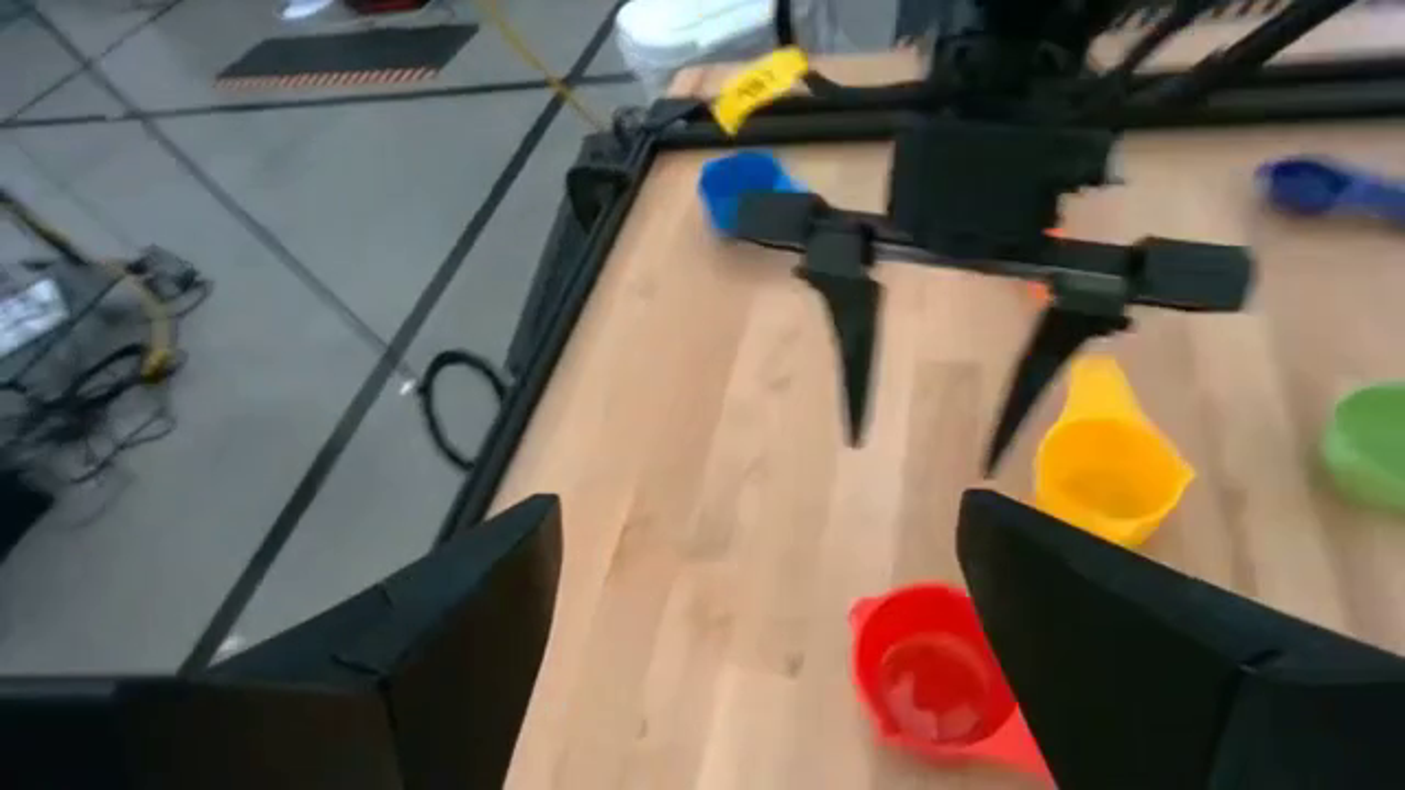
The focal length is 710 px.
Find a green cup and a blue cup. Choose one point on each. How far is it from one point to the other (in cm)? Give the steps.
Green cup: pixel (1364, 442), depth ≈ 42.2 cm
Blue cup: pixel (738, 174), depth ≈ 66.8 cm
Gap in the image plane ≈ 43.6 cm
Depth gap = 66.8 - 42.2 = 24.6 cm
Straight-line distance = sqrt(gap in the image plane^2 + depth gap^2) = sqrt(43.6^2 + 24.6^2) = 50.1 cm
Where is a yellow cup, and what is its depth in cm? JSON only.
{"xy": [1114, 475], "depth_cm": 41.7}
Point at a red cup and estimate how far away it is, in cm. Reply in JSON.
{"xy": [934, 690], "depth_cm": 38.4}
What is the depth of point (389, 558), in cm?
167.3
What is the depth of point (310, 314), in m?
2.353
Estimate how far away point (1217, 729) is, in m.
0.061
